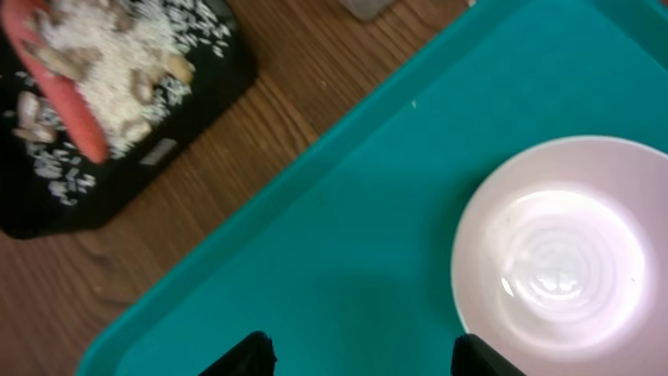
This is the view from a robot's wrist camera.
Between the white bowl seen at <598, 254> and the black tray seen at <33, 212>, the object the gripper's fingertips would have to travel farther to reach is the black tray.
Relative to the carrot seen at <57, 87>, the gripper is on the right.
